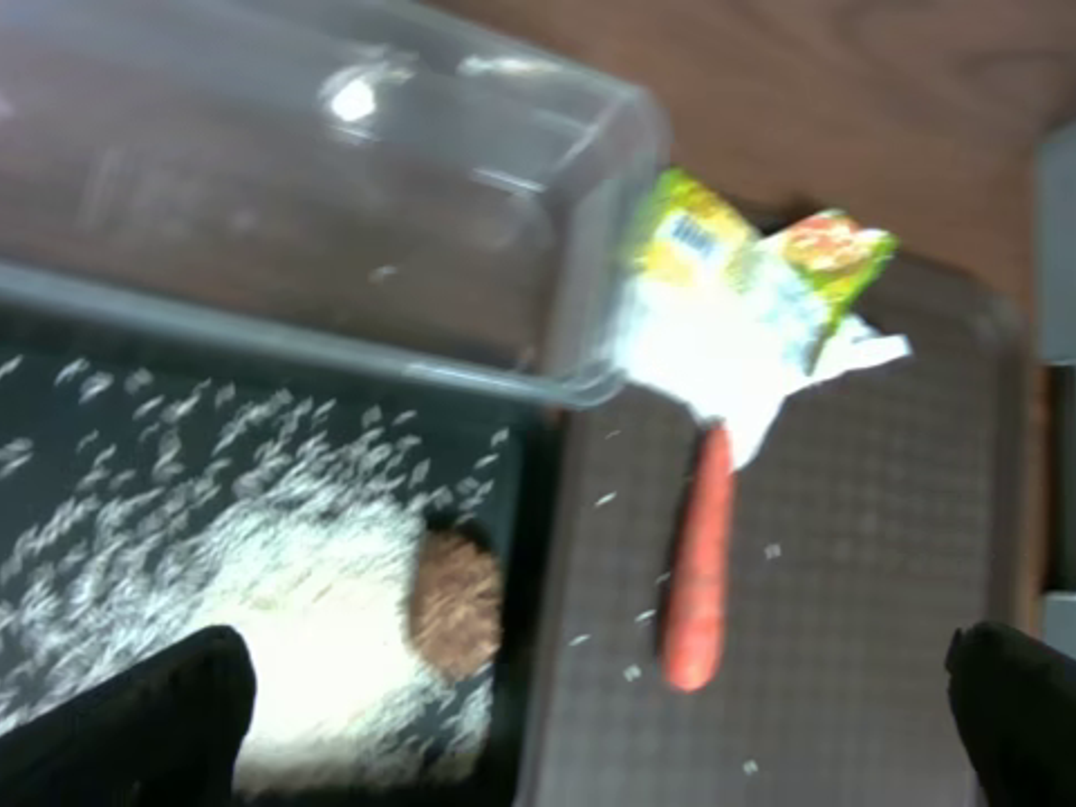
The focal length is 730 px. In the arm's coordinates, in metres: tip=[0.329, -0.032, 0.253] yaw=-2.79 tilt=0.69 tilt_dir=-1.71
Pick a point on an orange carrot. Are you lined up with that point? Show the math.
Orange carrot: at (700, 563)
Where the gripper would land, going straight down: (395, 550)
Gap right in the picture: about 0.147 m
Gap up in the picture: about -0.007 m
Picture right, in the arm's axes = (cos(yaw), sin(yaw)) = (cos(-2.79), sin(-2.79)) = (-0.939, -0.344)
Picture up, in the arm's axes = (-sin(yaw), cos(yaw)) = (0.344, -0.939)
Move = gap right * picture right + gap up * picture up = 0.147 * (-0.939, -0.344) + (-0.007) * (0.344, -0.939) = (-0.140, -0.044) m
Goal = tip + move = (0.329, -0.032) + (-0.140, -0.044) = (0.189, -0.076) m
Length of the move = sqrt((-0.140)^2 + (-0.044)^2) = 0.147 m
Lined up (within 0.02 m)? 0.147 >= 0.02, so no
